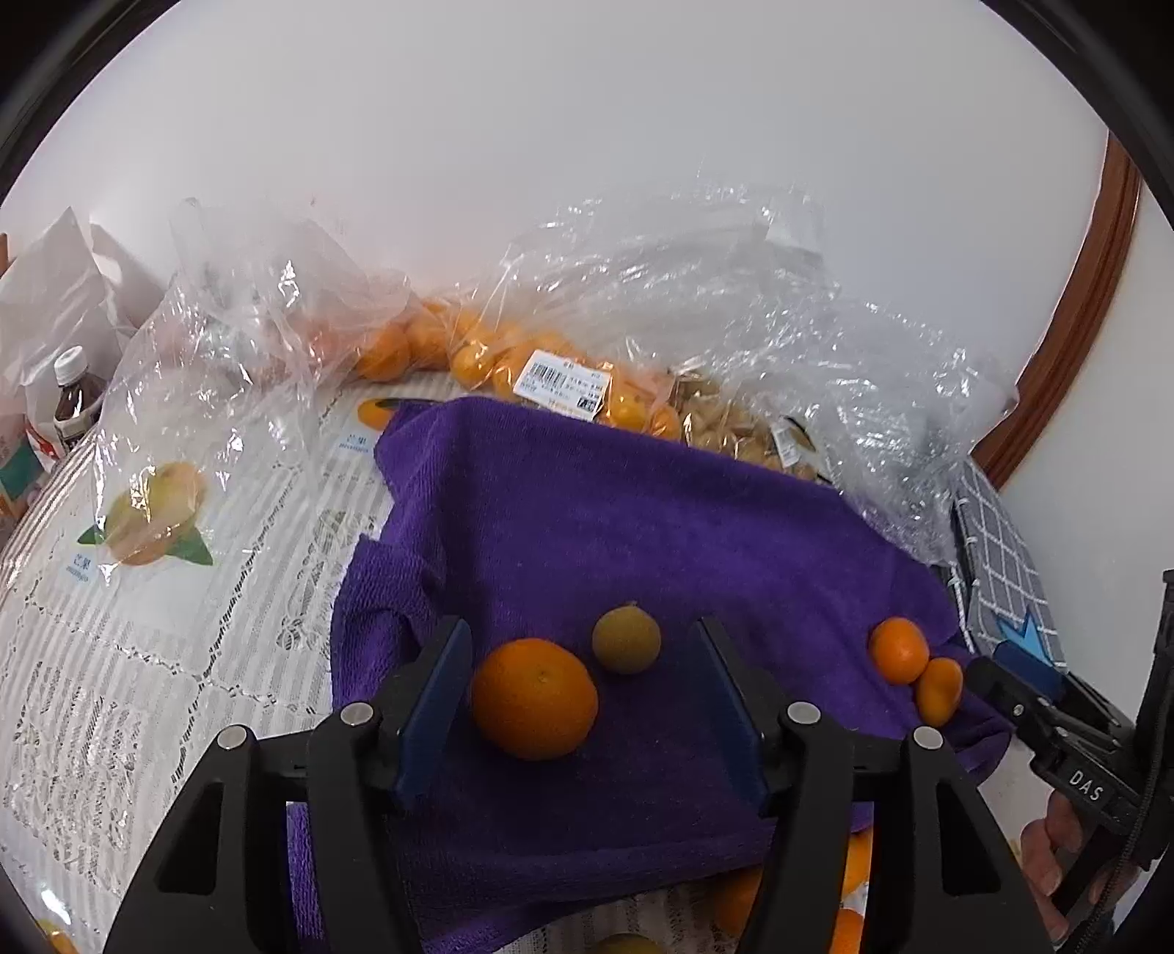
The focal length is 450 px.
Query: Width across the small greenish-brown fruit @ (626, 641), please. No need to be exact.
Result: about 1 inch
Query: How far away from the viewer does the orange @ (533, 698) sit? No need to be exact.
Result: about 5 inches
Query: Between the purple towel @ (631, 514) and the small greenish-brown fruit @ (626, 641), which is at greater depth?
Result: the purple towel
